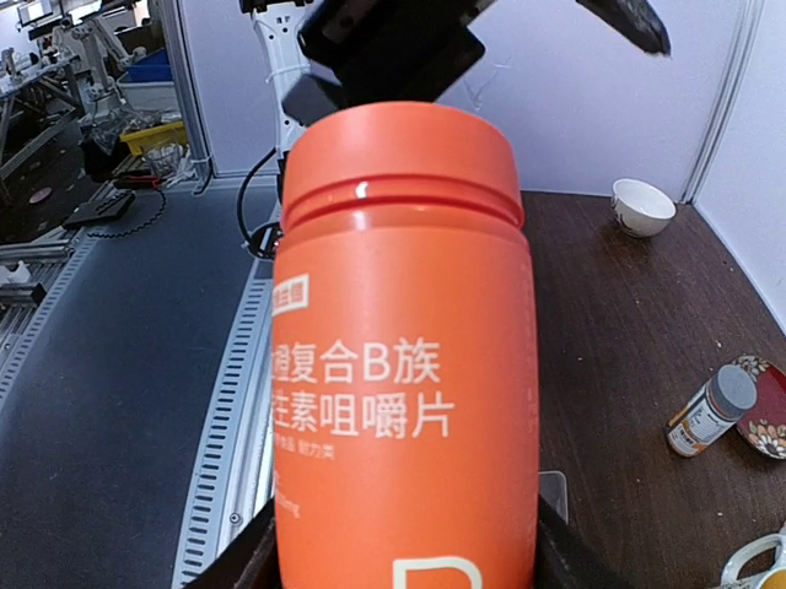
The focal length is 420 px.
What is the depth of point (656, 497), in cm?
33.1
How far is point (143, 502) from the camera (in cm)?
32.0
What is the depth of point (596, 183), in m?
0.767
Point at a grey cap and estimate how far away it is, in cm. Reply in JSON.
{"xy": [732, 387], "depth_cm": 29.7}
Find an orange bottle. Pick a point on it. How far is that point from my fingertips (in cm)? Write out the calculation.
Where the fingertips would meet: at (405, 514), depth ≈ 9.2 cm
Orange bottle: at (405, 349), depth ≈ 5.6 cm
Forward = object depth − fingertip depth = 5.6 − 9.2 = -3.6 cm
Right of the fingertips ≈ -0.1 cm
Down from the fingertips ≈ -4.7 cm
Straight-line distance = √(forward² + right² + down²) = √((-3.6)² + (-0.1)² + (-4.7)²) = 5.9 cm
